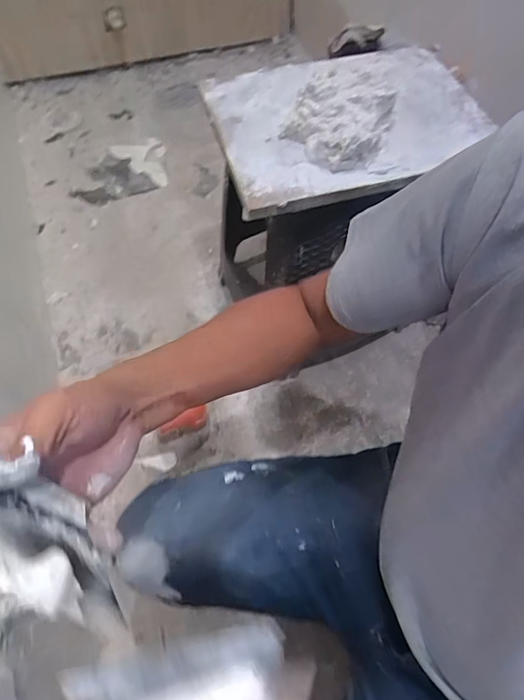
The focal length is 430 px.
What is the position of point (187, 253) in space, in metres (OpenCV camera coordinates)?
(-0.193, -0.249, 1.123)

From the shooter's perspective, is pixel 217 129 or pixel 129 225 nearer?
pixel 217 129

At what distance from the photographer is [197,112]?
1326 millimetres

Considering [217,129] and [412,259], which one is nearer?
[412,259]

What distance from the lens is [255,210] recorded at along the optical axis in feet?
1.807

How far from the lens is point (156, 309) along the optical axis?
3.402 ft

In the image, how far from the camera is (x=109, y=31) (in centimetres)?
131.3

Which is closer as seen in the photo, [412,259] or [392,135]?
[412,259]

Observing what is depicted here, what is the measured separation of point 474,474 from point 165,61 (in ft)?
5.413

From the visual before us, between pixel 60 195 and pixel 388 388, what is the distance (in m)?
1.005

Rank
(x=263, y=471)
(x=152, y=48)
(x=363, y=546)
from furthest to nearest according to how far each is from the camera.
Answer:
(x=152, y=48) > (x=263, y=471) > (x=363, y=546)

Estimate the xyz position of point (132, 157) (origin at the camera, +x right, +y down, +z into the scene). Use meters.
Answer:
(-0.392, -0.582, 1.307)

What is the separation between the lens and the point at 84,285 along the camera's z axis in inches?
42.55

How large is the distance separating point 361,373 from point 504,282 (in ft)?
2.285

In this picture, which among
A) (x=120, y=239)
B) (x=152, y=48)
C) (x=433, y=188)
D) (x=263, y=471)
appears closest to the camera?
(x=433, y=188)

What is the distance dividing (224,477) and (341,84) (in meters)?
0.555

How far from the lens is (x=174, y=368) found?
0.368 metres

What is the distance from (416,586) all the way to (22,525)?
33.8 cm

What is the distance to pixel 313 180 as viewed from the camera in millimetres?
571

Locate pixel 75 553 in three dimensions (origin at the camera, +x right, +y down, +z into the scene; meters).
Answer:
(-0.101, 0.110, 0.235)

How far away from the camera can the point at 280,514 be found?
52.7 cm

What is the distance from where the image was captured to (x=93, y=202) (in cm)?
119.7

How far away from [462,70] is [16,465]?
0.822 metres
